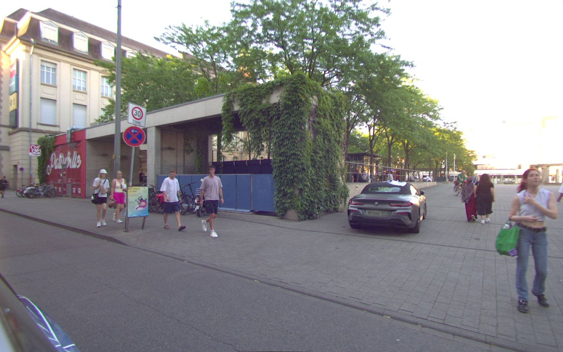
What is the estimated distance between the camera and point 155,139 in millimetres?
15777

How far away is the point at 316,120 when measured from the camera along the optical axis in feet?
36.3

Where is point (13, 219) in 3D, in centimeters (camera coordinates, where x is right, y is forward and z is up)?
(-1081, 1202, -177)

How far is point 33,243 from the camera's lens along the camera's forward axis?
7063 millimetres

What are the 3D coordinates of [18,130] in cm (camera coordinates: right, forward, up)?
(-3036, 3441, 508)

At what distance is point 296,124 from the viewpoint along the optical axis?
1001 cm

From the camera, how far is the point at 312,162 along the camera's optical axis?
10869mm

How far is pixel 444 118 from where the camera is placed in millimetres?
36856

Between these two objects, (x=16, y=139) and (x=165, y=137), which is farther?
(x=16, y=139)

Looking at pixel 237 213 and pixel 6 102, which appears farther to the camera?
pixel 6 102

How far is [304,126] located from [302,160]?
1191mm

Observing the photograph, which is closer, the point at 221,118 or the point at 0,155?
the point at 221,118

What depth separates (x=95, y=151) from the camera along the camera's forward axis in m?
21.8

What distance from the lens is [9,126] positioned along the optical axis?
123 feet

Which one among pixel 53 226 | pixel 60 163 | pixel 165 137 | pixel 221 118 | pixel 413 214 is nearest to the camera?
pixel 413 214

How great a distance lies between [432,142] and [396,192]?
1195 inches

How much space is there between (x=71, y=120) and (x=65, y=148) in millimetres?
17959

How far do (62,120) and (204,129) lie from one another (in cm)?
3276

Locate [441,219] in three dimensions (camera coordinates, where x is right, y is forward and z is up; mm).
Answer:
(5770, 10265, -1525)

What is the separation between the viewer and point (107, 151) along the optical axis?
2243 cm

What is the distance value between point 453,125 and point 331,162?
36.6m

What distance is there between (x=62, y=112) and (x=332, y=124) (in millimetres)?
39426

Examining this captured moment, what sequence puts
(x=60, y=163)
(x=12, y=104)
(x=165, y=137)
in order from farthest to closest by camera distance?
1. (x=12, y=104)
2. (x=60, y=163)
3. (x=165, y=137)
